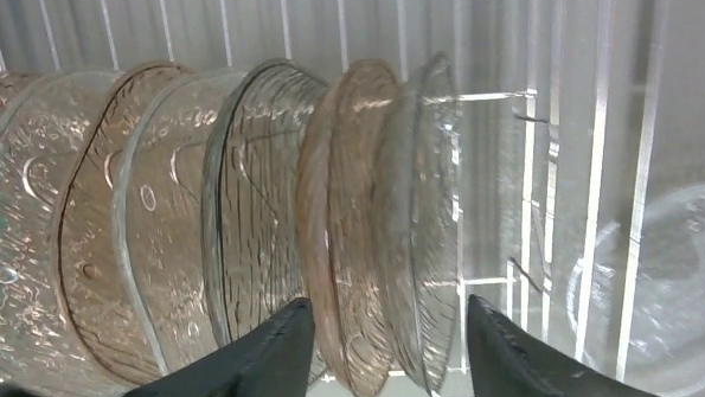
### Camera view: the dish rack located at <559, 51> left or right of the gripper?
A) left
B) right
B)

### Give the along-axis distance from the fingertip plane to the dish rack located at <559, 51>.
A) 4 inches
B) 7 inches
B)

